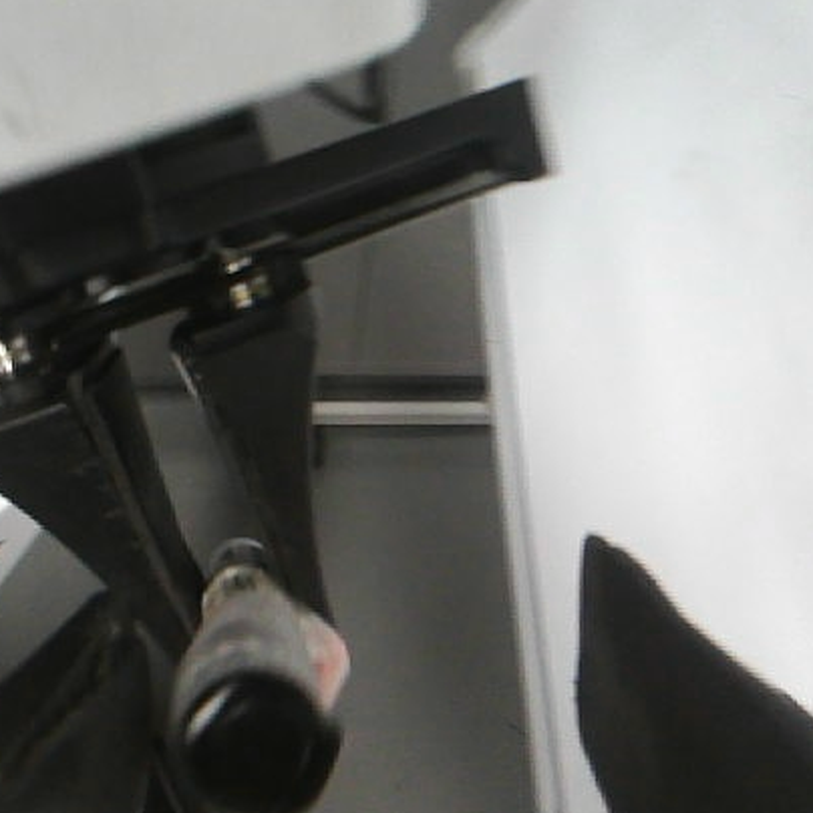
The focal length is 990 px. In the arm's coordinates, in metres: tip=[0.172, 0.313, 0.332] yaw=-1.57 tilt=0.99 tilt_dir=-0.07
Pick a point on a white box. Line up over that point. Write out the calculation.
White box: at (15, 47)
Going straight down, the gripper lands at: (359, 710)
Offset right in the image ≈ -0.038 m
Offset up in the image ≈ 0.038 m
Image right, in the arm's axes = (cos(yaw), sin(yaw)) = (cos(-1.57), sin(-1.57)) = (0.001, -1.000)
Image up, in the arm's axes = (-sin(yaw), cos(yaw)) = (1.000, 0.001)
Move = offset right × image right + offset up × image up = -0.038 × (0.001, -1.000) + 0.038 × (1.000, 0.001) = (0.038, 0.038) m
Goal = tip + move = (0.172, 0.313) + (0.038, 0.038) = (0.210, 0.351) m
Length of the move = √(0.038² + 0.038²) = 0.054 m
Lined up before moving (within 0.02 m)? 0.054 ≥ 0.02, so no
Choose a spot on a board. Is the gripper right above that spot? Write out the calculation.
Board: at (759, 228)
Going straight down, the gripper lands at: (359, 710)
Offset right in the image ≈ 0.212 m
Offset up in the image ≈ 0.295 m
Image right, in the arm's axes = (cos(yaw), sin(yaw)) = (cos(-1.57), sin(-1.57)) = (0.001, -1.000)
Image up, in the arm's axes = (-sin(yaw), cos(yaw)) = (1.000, 0.001)
Move = offset right × image right + offset up × image up = 0.212 × (0.001, -1.000) + 0.295 × (1.000, 0.001) = (0.295, -0.212) m
Goal = tip + move = (0.172, 0.313) + (0.295, -0.212) = (0.467, 0.101) m
Length of the move = √(0.295² + (-0.212)²) = 0.363 m
Lined up (within 0.02 m)? 0.363 ≥ 0.02, so no
